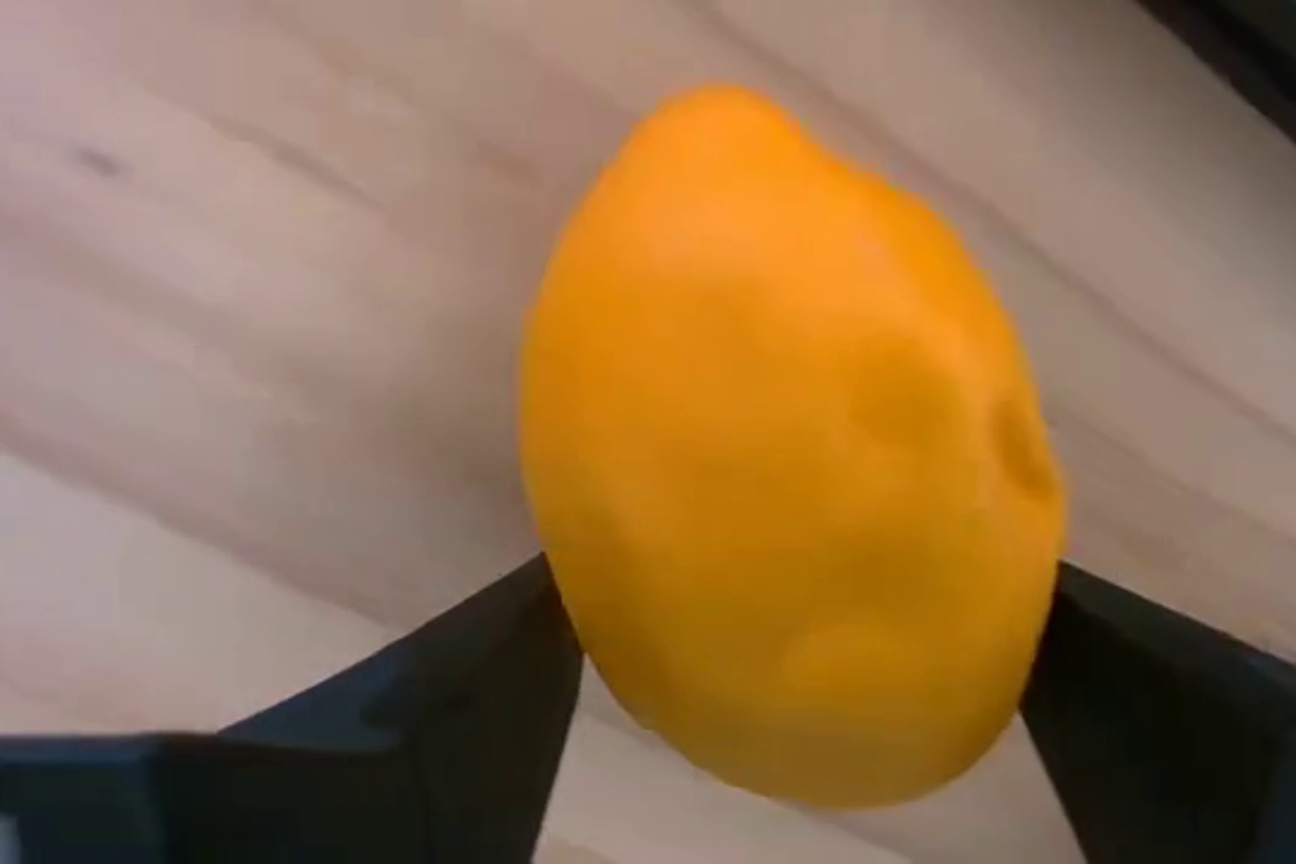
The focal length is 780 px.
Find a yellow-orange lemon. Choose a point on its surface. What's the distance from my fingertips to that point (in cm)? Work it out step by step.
Where the fingertips would meet: at (801, 570), depth ~ 10.9 cm
Yellow-orange lemon: at (790, 457), depth ~ 7.5 cm
Forward = object depth - fingertip depth = 7.5 - 10.9 = -3.4 cm
Right of the fingertips ~ -0.4 cm
Down from the fingertips ~ -1.7 cm
Straight-line distance = sqrt(forward**2 + right**2 + down**2) = sqrt((-3.4)**2 + (-0.4)**2 + (-1.7)**2) = 3.8 cm
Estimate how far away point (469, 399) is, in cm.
11.6
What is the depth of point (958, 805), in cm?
15.0
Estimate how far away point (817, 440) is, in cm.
7.5
